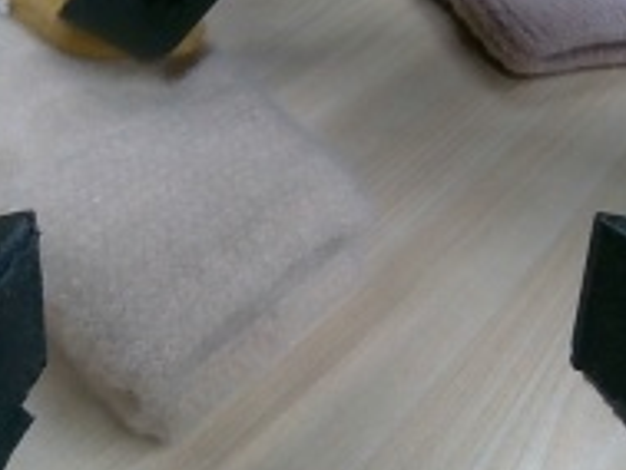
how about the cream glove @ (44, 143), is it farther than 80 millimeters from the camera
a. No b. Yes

b

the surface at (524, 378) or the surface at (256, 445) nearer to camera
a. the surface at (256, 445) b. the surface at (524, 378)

a

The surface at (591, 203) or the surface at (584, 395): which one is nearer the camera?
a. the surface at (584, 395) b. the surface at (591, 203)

a

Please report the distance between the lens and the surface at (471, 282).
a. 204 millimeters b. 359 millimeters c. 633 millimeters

a

